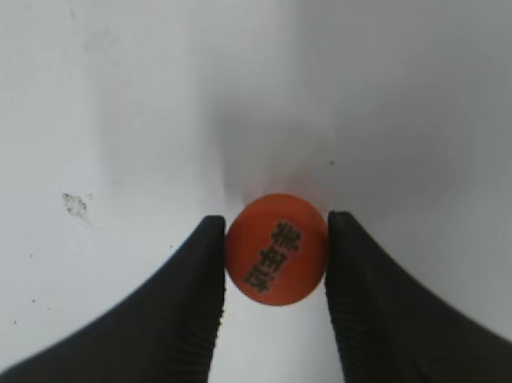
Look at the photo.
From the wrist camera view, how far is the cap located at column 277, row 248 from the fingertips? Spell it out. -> One centimetre.
